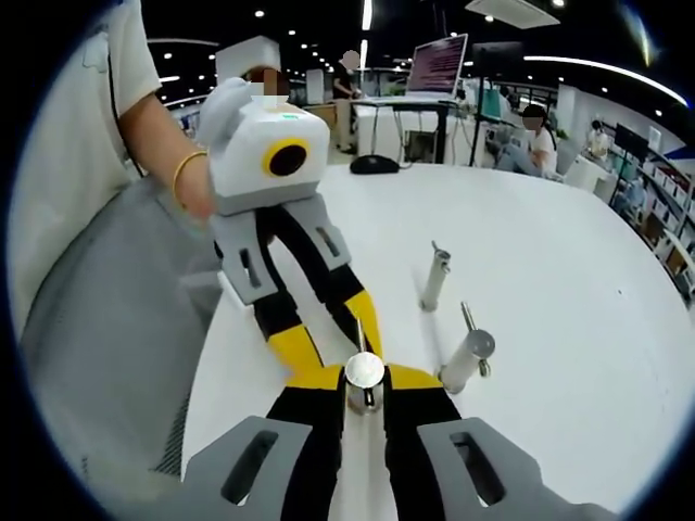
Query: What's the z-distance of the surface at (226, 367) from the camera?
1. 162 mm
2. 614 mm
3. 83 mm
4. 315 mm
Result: 1
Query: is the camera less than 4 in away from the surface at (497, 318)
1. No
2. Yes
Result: 1
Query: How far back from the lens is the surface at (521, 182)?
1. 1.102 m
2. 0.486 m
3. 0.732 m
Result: 2
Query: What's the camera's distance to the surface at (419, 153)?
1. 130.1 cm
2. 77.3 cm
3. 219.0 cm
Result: 3
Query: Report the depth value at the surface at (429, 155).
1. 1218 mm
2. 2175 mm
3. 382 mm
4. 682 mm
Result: 2
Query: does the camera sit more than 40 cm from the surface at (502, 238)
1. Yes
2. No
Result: 2
